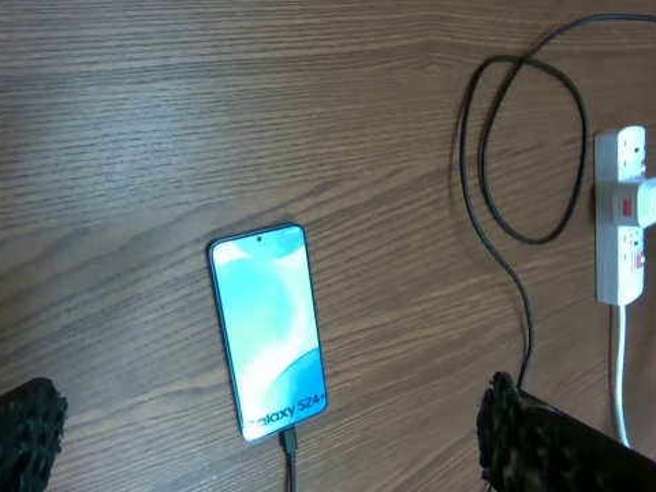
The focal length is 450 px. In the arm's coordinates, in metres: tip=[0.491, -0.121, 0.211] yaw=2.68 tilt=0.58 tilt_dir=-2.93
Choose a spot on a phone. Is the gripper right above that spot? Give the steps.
Phone: pixel (258, 260)
Where the gripper would land: (123, 265)
Gap right in the picture ≈ 0.092 m
Gap up in the picture ≈ 0.000 m
Picture right, in the arm's axes = (cos(yaw), sin(yaw)) = (cos(2.68), sin(2.68)) = (-0.895, 0.445)
Picture up, in the arm's axes = (-sin(yaw), cos(yaw)) = (-0.445, -0.895)
Move = gap right × picture right + gap up × picture up = 0.092 × (-0.895, 0.445) + 0.000 × (-0.445, -0.895) = (-0.082, 0.041) m
Target = tip + move = (0.491, -0.121) + (-0.082, 0.041) = (0.409, -0.080) m
Length of the move = √((-0.082)² + 0.041²) = 0.092 m
Lined up (within 0.02 m)? 0.092 ≥ 0.02, so no
